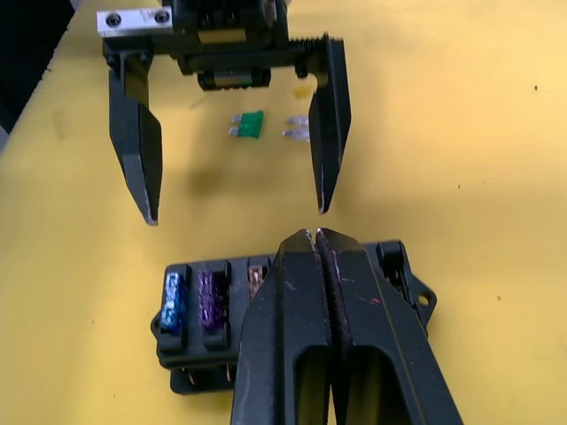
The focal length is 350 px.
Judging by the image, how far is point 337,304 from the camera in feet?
0.216

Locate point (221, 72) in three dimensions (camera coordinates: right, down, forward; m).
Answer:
(-0.029, -0.065, 0.160)

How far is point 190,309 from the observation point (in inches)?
4.97

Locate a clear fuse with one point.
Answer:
(299,132)

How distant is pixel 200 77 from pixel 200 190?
0.056 m

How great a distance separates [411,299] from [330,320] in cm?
6.4

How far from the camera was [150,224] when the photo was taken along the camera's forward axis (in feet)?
0.487

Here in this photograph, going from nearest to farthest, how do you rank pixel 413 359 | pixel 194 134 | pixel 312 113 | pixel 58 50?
pixel 413 359 → pixel 312 113 → pixel 194 134 → pixel 58 50

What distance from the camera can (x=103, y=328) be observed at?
5.80 inches

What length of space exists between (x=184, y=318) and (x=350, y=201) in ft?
0.300

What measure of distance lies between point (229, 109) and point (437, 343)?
0.537 ft

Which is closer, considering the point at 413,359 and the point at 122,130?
the point at 413,359

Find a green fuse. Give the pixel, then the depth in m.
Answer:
(252,124), 0.196 m

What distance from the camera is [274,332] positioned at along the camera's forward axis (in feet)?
0.201

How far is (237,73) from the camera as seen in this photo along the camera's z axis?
160 millimetres

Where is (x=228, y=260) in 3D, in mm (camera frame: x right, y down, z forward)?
(-22, 20, 135)

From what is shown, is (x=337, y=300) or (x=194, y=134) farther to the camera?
(x=194, y=134)

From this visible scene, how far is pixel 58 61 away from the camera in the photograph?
0.247 metres

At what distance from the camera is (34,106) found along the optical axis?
225 mm
